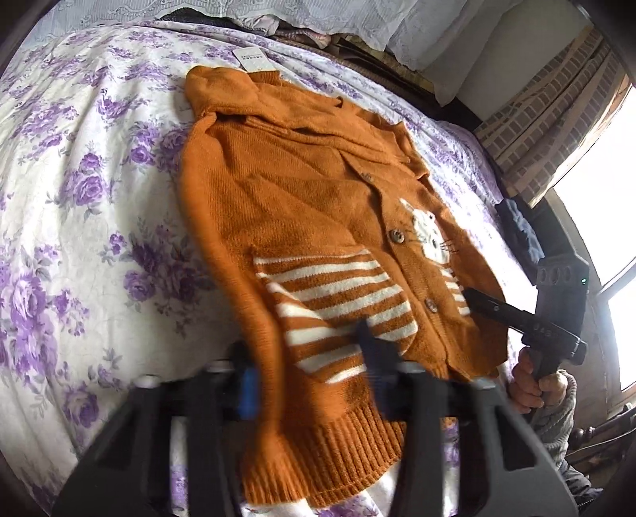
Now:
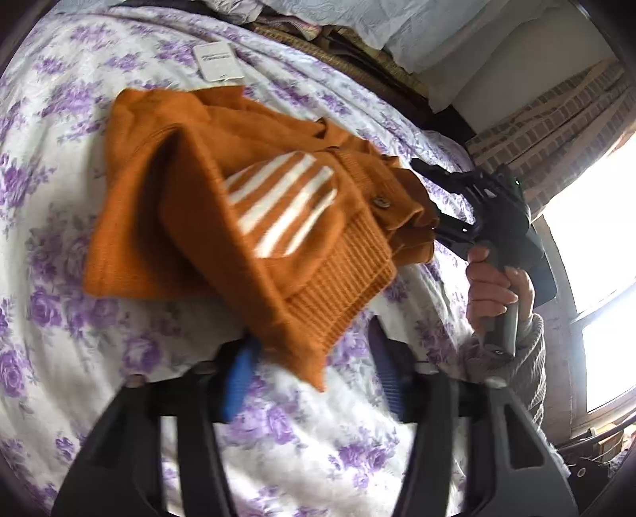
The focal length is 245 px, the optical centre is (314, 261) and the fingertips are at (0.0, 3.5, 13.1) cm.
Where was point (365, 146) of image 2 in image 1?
[375, 117]
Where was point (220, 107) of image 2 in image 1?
[264, 83]
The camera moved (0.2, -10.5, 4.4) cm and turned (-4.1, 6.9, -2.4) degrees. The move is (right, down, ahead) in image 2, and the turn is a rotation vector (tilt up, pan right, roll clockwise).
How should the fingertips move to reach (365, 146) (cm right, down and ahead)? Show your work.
Match in image 1: (375, 117)
Lens distortion: too large to triangulate
Depth ≈ 28.1 cm
Right of the camera ≈ 6.5 cm
Down from the camera ≈ -14.7 cm
Offset = (right, down, depth) − fingertips = (6.5, -14.7, 28.1) − (0.0, 3.5, 13.1) = (6.5, -18.2, 15.0) cm
Between the fingers? no
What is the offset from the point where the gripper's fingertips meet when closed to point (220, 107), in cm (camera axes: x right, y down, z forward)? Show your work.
Match in image 1: (264, 83)
Lens distortion: too large to triangulate
Depth ≈ 16.7 cm
Right of the camera ≈ -8.0 cm
Down from the camera ≈ -13.1 cm
Offset = (right, down, depth) − fingertips = (-8.0, -13.1, 16.7) − (0.0, 3.5, 13.1) = (-8.0, -16.6, 3.6) cm
Between the fingers? no
